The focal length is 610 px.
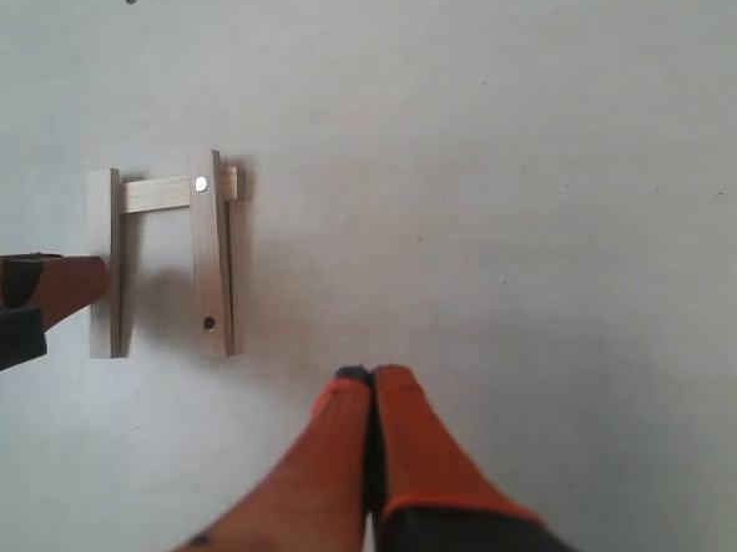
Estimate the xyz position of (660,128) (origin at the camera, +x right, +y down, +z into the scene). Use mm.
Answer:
(115, -58, 241)

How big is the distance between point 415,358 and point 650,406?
0.10 metres

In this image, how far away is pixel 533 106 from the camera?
26.4cm

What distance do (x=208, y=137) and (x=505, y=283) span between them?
7.33 inches

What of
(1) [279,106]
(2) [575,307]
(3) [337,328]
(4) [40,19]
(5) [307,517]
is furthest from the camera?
(4) [40,19]

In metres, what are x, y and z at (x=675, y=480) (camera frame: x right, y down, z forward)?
(0.113, 0.075, 0.231)

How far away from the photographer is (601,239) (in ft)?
0.81

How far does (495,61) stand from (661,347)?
0.14 metres

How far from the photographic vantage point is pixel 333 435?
0.09m

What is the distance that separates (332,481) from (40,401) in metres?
0.36

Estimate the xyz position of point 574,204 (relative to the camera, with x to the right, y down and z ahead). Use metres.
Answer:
(0.085, -0.030, 0.253)

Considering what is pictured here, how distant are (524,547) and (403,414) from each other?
34mm

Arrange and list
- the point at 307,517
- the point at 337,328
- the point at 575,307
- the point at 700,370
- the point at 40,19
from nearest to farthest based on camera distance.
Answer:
the point at 307,517, the point at 700,370, the point at 575,307, the point at 337,328, the point at 40,19

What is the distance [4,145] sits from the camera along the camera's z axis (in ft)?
1.38

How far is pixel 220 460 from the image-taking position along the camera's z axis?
1.052 ft

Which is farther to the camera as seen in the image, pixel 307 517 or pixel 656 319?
pixel 656 319

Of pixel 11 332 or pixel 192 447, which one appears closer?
pixel 11 332

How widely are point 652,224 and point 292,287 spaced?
6.60 inches

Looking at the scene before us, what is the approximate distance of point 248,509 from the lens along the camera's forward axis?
72mm

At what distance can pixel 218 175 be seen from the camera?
32.6cm

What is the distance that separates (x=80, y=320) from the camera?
1.222 ft

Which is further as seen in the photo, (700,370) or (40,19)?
(40,19)

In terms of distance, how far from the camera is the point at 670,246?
236 mm
